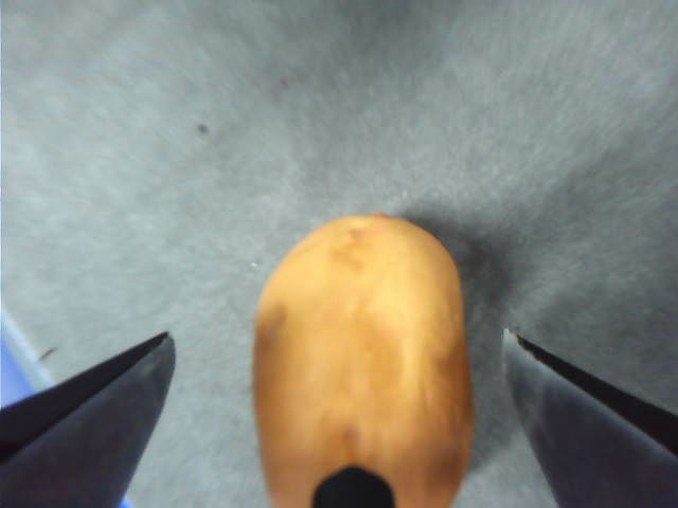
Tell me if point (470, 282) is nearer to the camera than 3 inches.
Nope
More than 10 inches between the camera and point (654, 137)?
Nope
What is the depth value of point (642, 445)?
About 3.2 inches
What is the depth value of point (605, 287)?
About 6.2 inches
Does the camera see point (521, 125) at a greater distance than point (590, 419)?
Yep
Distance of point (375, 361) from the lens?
About 4.3 inches
